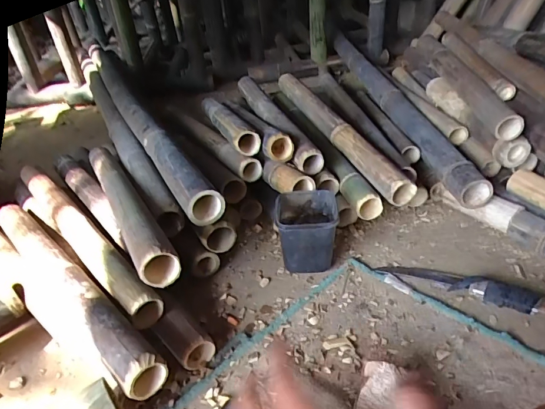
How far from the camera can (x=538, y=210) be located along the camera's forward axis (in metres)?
0.761

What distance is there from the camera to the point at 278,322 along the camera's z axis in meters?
0.677

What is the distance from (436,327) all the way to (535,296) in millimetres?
164

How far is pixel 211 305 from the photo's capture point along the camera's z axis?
0.731 metres

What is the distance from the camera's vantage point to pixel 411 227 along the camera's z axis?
849 mm

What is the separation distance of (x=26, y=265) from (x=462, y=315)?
0.779 m

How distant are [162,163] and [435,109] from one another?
27.59 inches

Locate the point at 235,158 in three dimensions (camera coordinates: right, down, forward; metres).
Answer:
(-0.081, -0.099, 0.878)

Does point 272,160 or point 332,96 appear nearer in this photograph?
point 272,160

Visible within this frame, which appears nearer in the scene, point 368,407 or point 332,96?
point 368,407

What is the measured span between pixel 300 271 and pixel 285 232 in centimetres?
10.2

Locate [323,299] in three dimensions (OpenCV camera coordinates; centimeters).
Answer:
(8.9, 16.6, 71.1)

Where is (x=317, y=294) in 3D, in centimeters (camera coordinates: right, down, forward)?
(8.0, 15.9, 71.9)

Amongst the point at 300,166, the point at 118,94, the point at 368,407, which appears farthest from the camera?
the point at 118,94

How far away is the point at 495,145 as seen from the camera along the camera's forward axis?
827 millimetres

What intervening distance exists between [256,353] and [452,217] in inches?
20.39

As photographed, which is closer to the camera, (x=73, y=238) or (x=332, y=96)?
(x=73, y=238)

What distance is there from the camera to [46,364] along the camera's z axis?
657 mm

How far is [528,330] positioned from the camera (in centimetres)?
62.2

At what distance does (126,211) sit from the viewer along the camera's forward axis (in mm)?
700

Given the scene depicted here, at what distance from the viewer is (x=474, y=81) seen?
0.922 metres

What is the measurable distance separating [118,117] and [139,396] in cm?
86.0

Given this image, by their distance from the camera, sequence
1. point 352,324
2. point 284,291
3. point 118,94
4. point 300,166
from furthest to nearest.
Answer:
1. point 118,94
2. point 300,166
3. point 284,291
4. point 352,324
